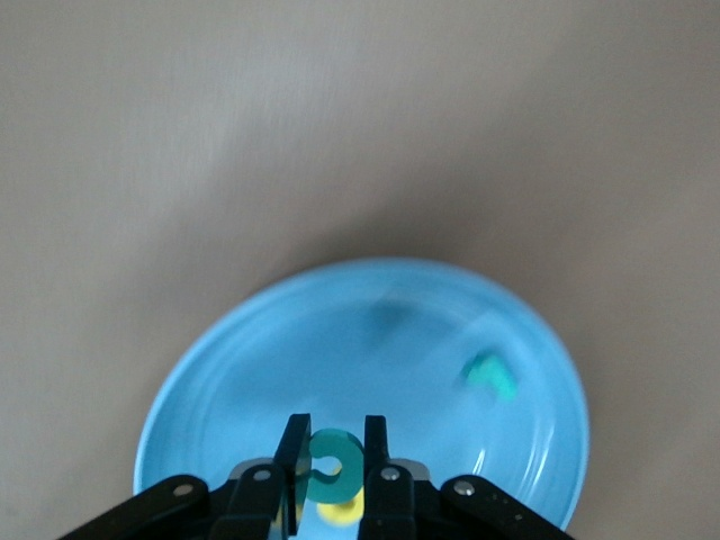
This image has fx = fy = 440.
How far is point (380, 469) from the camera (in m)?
0.119
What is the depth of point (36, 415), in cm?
18.5
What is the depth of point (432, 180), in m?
0.189
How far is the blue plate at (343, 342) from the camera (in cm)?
18.8
